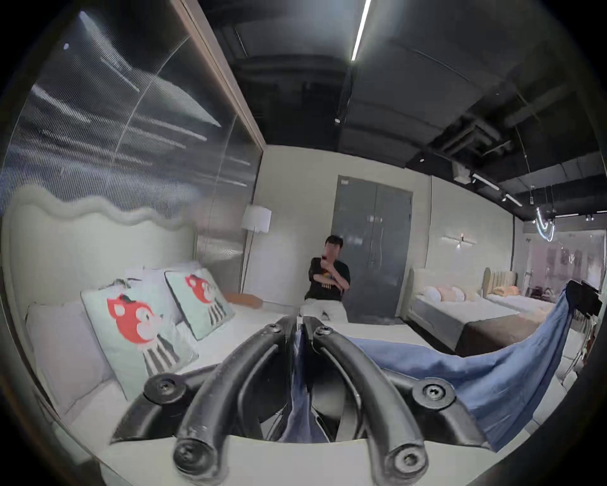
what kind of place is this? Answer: Looks like a bed showroom
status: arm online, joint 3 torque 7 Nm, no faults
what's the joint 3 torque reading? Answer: 7 Nm
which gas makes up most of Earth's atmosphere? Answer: Nitrogen
i need the depth for the spot at x=208, y=135
Answer in a sentence. Answer: The range from the camera to the spot at x=208, y=135 is 1.37 meters.
Let me know the depth of the cream bed near x=371, y=332. Answer in a sentence. Answer: The cream bed near x=371, y=332 appears at a camera distance of 1.20 meters.
Checking: how far is the spot at x=445, y=250 from my camera right now? Answer in a sentence. Answer: The spot at x=445, y=250 sits 2.84 meters from the camera.
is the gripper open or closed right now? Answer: Looks closed, or nearly so
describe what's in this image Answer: A fisheye wrist view shows black gripper fingers holding blue fabric over a white bed with cartoon animal pillows, while a person in a black top sits in the background.
Range to the spot at x=360, y=254? Answer in a sentence. Answer: The estimated depth of the spot at x=360, y=254 from the camera is 2.93 meters.
